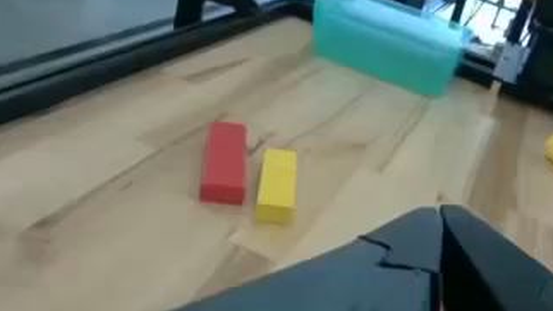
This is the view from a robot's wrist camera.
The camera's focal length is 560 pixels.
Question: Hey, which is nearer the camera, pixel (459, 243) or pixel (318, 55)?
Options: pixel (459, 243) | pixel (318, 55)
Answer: pixel (459, 243)

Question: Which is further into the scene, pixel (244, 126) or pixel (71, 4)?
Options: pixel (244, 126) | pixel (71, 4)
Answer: pixel (71, 4)

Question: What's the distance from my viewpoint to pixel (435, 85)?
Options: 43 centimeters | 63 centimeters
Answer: 63 centimeters

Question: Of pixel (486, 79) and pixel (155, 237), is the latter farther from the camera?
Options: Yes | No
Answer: No

